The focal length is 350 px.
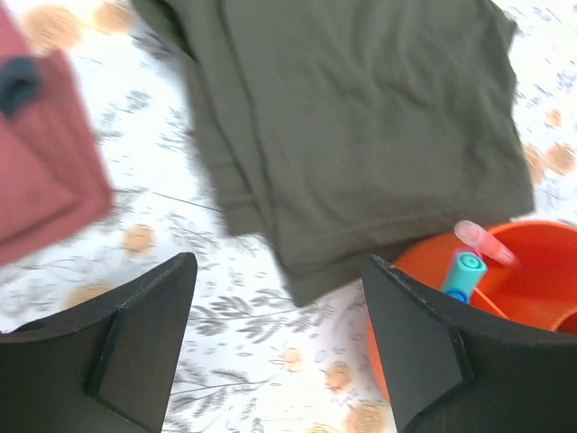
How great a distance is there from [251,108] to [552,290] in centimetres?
21.8

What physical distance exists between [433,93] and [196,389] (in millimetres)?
267

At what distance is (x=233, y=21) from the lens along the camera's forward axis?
0.229 m

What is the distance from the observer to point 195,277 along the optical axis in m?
0.155

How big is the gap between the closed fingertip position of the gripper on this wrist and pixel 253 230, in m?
0.091

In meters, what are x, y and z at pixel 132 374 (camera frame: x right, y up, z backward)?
(-0.038, -0.040, -0.091)

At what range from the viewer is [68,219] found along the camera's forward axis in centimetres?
22.3

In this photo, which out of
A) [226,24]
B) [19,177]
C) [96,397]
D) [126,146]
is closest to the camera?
[96,397]

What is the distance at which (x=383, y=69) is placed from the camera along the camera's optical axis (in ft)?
0.836

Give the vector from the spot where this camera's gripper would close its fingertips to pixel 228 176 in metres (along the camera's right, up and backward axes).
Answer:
(-0.033, 0.046, -0.080)

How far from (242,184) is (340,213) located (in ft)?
0.229

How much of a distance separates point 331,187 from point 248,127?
0.068 m

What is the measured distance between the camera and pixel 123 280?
0.238 metres

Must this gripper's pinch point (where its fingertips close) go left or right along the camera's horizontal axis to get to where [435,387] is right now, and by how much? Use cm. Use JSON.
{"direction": "right", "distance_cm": 3.7}

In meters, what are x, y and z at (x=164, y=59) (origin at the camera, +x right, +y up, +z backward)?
(-0.086, 0.118, -0.259)

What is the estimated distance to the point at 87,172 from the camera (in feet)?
0.752

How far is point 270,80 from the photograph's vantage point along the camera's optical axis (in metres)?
0.231

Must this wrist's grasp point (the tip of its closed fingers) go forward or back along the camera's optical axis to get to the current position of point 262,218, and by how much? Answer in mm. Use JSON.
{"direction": "forward", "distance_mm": 88}

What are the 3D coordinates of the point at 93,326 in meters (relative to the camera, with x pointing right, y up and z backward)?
(-0.040, -0.023, -0.075)

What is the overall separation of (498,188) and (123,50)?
289mm

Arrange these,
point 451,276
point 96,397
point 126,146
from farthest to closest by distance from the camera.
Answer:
point 126,146 → point 451,276 → point 96,397

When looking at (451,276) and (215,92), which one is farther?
(215,92)

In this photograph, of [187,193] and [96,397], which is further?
[187,193]

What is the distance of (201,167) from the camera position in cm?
25.5

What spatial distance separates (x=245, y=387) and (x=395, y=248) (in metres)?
0.146

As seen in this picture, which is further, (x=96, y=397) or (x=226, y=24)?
(x=226, y=24)

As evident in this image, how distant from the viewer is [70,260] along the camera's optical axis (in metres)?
0.234
